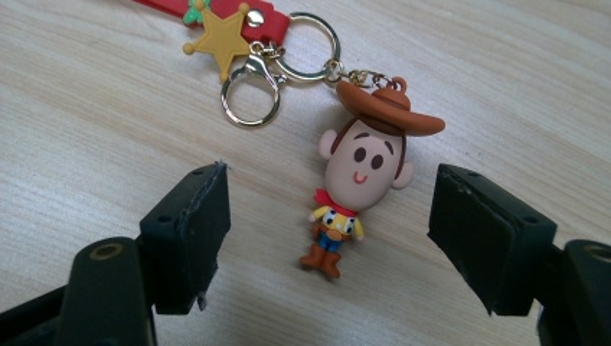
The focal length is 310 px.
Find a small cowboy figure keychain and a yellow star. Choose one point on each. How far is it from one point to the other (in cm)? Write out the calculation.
Small cowboy figure keychain: pixel (369, 169), depth ≈ 10.7 cm
Yellow star: pixel (221, 42), depth ≈ 12.1 cm
Offset in the image plane ≈ 7.4 cm
Depth offset = 12.1 - 10.7 = 1.4 cm
Straight-line distance = sqrt(offset in the image plane^2 + depth offset^2) = sqrt(7.4^2 + 1.4^2) = 7.5 cm
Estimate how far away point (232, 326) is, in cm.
12.0
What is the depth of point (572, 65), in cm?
14.8
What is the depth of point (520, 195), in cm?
13.9
